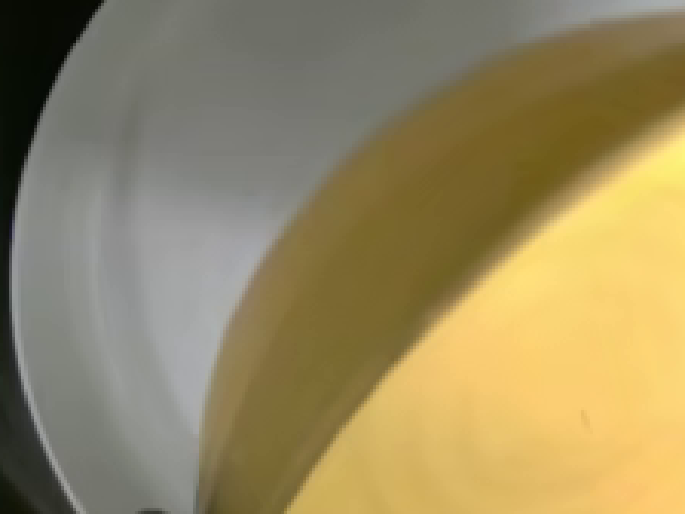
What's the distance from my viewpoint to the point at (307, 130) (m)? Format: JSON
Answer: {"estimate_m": 0.205}
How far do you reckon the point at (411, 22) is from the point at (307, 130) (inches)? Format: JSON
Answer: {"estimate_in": 1.2}
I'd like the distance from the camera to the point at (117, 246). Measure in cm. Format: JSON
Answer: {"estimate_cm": 21.1}
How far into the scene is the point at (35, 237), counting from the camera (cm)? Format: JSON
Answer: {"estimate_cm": 20.9}
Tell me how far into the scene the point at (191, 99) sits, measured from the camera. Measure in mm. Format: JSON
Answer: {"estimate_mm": 203}
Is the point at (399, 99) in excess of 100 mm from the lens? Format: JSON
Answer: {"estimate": true}
